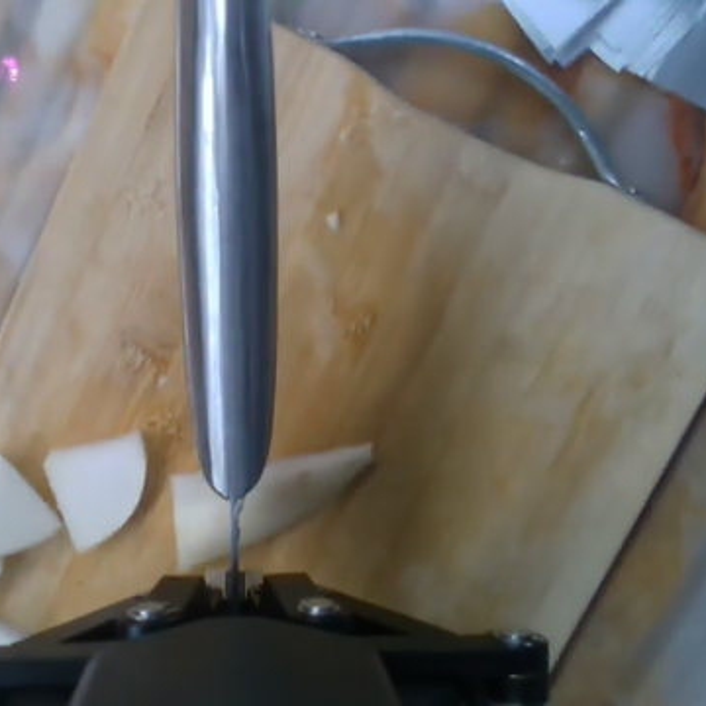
Q1. A crop window starts centred on the image; to move it farther from the white radish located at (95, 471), should it slide right or left?
A1. right

Q2. If a spotlight crossed the photo starting at the left edge, would it light the white radish before or after lighting the centre?
A2. before

